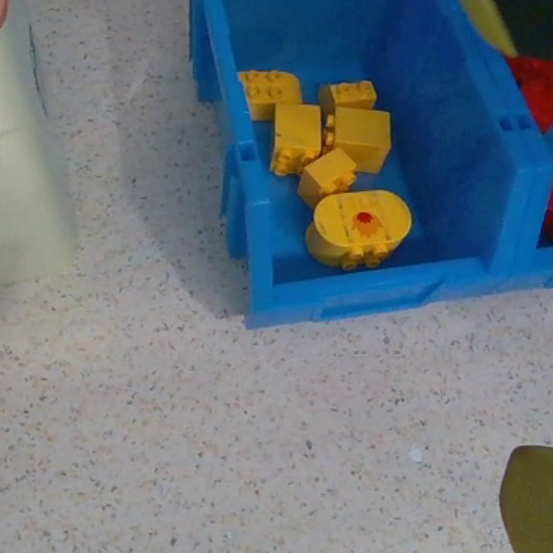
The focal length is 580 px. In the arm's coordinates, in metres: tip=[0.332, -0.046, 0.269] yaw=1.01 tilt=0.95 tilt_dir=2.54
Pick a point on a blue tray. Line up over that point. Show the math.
Blue tray: pixel (383, 298)
Going straight down, the gripper lands at: (189, 539)
Offset right in the picture ≈ 0.110 m
Offset up in the picture ≈ 0.128 m
Picture right, in the arm's axes = (cos(yaw), sin(yaw)) = (cos(1.01), sin(1.01)) = (0.532, 0.847)
Picture up, in the arm's axes = (-sin(yaw), cos(yaw)) = (-0.847, 0.532)
Move = offset right * picture right + offset up * picture up = 0.110 * (0.532, 0.847) + 0.128 * (-0.847, 0.532) = (-0.050, 0.161) m
Target = tip + move = (0.332, -0.046) + (-0.050, 0.161) = (0.282, 0.115) m
Distance to move = sqrt((-0.050)^2 + 0.161^2) = 0.169 m
Lined up before moving (within 0.02 m)? 0.169 >= 0.02, so no
